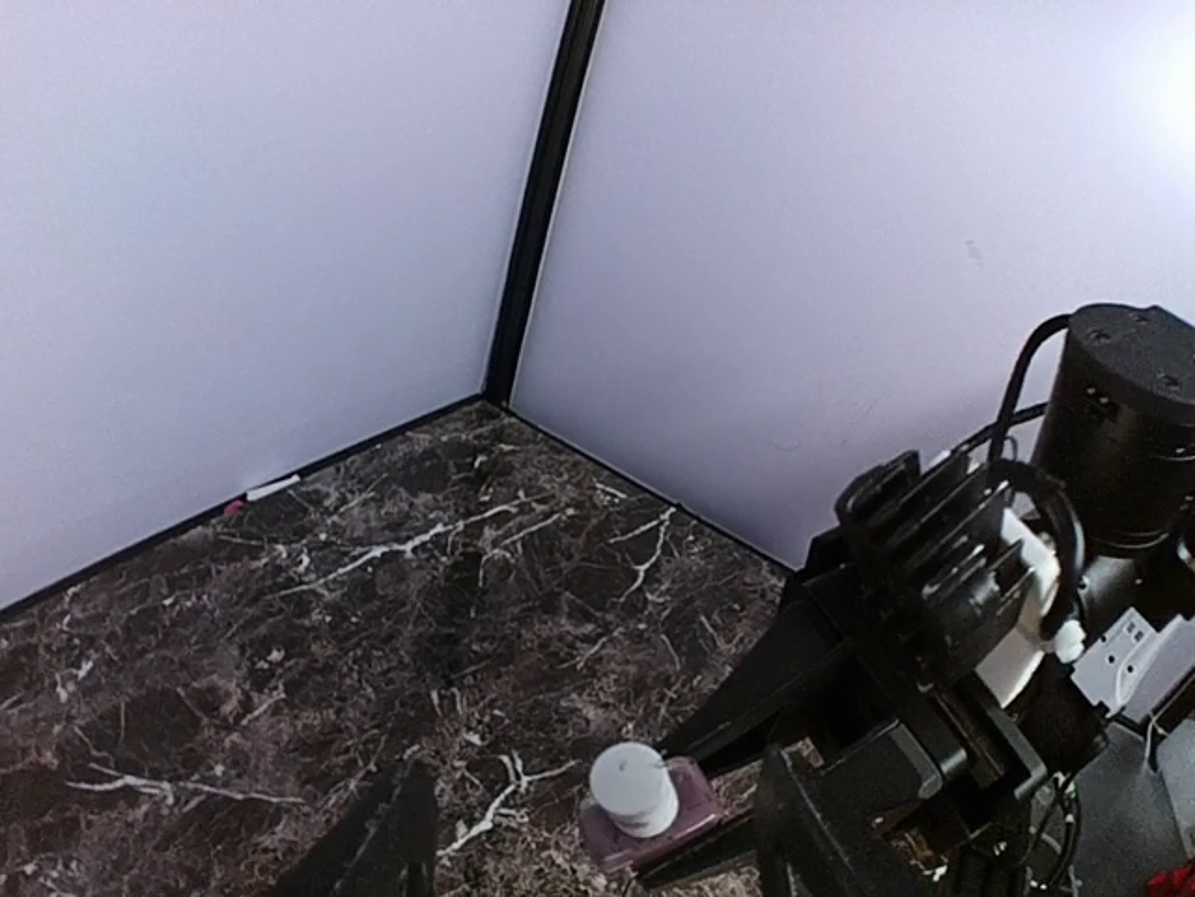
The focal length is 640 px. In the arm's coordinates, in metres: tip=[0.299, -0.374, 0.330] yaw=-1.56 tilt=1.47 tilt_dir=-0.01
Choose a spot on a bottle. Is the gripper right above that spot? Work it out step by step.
Bottle: at (648, 804)
Where the gripper would land: below the image
Error right in the image ~ 0.017 m
Error up in the image ~ 0.013 m
Image right, in the arm's axes = (cos(yaw), sin(yaw)) = (cos(-1.56), sin(-1.56)) = (0.011, -1.000)
Image up, in the arm's axes = (-sin(yaw), cos(yaw)) = (1.000, 0.011)
Move = error right * image right + error up * image up = 0.017 * (0.011, -1.000) + 0.013 * (1.000, 0.011) = (0.013, -0.017) m
Goal = tip + move = (0.299, -0.374) + (0.013, -0.017) = (0.312, -0.391) m
Distance to move = sqrt(0.013**2 + (-0.017)**2) = 0.021 m
Lined up (within 0.02 m)? 0.021 >= 0.02, so no
